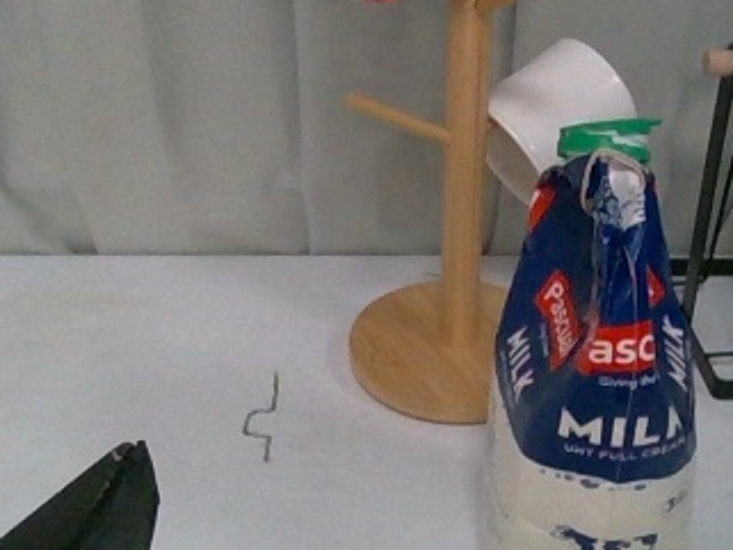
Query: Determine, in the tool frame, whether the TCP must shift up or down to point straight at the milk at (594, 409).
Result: down
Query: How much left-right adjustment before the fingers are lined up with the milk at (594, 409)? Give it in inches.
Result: right: 1.8 inches
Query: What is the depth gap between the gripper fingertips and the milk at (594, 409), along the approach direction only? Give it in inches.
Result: 6.1 inches
